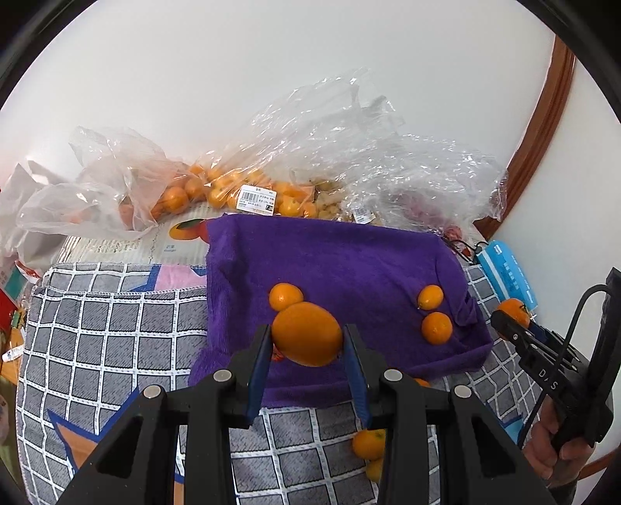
Which one's nearer, pixel x=310, y=307 or the blue tissue pack seen at x=505, y=272?
(A) pixel x=310, y=307
(B) the blue tissue pack seen at x=505, y=272
=> (A)
Is pixel x=465, y=224 set back farther from the camera than the purple towel seen at x=349, y=264?
(A) Yes
(B) No
=> (A)
How far back from the lens is pixel x=190, y=201?
(A) 66.3 cm
(B) 95.5 cm
(C) 46.1 cm
(D) 32.0 cm
=> (D)
Range to pixel x=297, y=174?
(A) 15.5 cm
(B) 7.3 cm
(C) 33.0 cm
(D) 3.5 cm
=> (C)
Guess how far pixel x=346, y=398 is from the lens.
(A) 19.4 cm
(B) 9.3 cm
=> (A)
Depth to pixel x=183, y=248, please.
(A) 14.5 cm
(B) 27.1 cm
=> (B)
Measure the straight-line distance from the blue tissue pack seen at x=505, y=272 to the purple towel seen at x=349, y=264.
(A) 81.7 cm
(B) 50.3 cm
(C) 19.1 cm
(D) 31.0 cm
=> (D)
please estimate depth for pixel x=356, y=69
(A) 27.0 cm
(B) 53.0 cm
(C) 103.9 cm
(D) 13.8 cm
=> (A)
